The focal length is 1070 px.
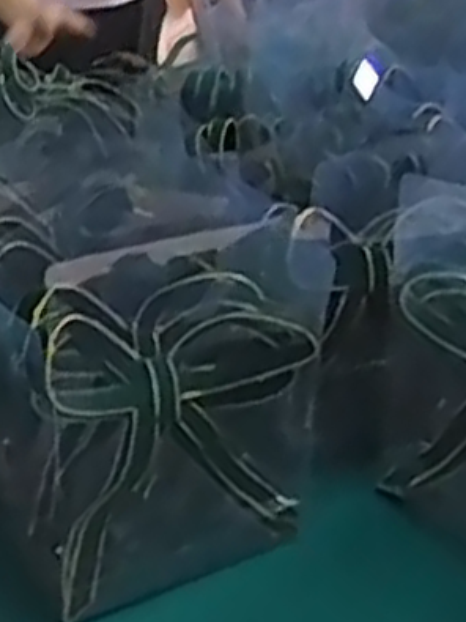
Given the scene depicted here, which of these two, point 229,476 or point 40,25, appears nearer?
point 229,476

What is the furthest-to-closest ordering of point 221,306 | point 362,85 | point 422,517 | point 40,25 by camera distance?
point 40,25 > point 362,85 > point 422,517 > point 221,306

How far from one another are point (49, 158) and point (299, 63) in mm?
263

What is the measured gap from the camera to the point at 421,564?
2.365 feet

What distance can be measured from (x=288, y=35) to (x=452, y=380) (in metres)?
0.67

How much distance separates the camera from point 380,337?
798 millimetres

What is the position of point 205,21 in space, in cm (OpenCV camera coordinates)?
(-3.3, -36.2, 131.8)

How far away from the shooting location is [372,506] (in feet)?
2.46

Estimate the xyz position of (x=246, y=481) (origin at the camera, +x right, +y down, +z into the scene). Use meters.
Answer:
(0.007, 0.109, 0.715)

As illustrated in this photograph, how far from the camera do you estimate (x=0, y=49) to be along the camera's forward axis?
3.374ft

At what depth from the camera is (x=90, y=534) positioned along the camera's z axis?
0.66 meters

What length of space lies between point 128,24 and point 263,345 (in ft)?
3.48

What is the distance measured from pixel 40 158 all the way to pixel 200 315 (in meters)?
0.42

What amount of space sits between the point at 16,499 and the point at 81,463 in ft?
0.20

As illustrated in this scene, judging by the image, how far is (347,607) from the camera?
28.03 inches

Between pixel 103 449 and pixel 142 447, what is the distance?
46 millimetres

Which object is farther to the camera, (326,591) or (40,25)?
(40,25)

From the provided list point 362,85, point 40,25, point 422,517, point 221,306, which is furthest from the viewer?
point 40,25

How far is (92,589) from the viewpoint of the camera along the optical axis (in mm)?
658

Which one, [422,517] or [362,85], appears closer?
[422,517]

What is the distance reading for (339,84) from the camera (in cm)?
104.3

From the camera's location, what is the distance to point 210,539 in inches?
28.17

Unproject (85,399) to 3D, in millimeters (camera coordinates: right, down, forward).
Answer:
(-88, 52, 646)
